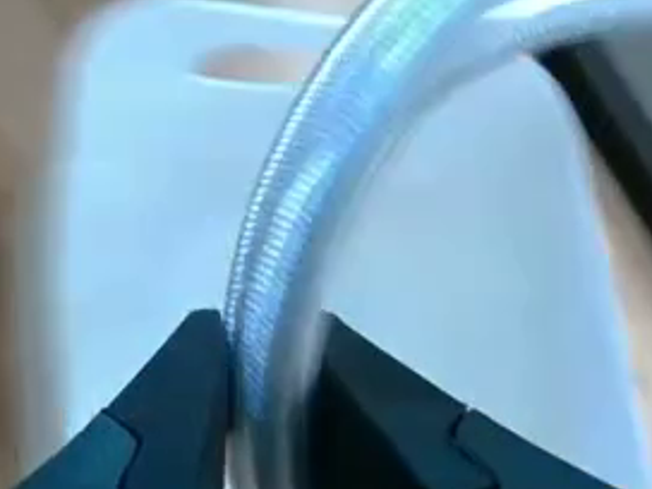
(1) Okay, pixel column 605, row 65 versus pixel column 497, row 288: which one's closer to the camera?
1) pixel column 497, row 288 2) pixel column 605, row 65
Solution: 1
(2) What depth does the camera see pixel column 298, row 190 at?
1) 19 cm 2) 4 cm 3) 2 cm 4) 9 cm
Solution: 4
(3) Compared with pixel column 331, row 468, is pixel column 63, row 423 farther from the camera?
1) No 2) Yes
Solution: 2
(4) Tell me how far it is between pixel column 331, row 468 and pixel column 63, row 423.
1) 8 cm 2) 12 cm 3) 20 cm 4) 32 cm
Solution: 2
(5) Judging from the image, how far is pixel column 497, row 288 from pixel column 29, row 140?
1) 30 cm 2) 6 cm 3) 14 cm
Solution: 3
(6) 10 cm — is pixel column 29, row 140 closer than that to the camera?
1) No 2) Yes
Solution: 1
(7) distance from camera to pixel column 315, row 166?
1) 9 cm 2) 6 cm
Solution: 1
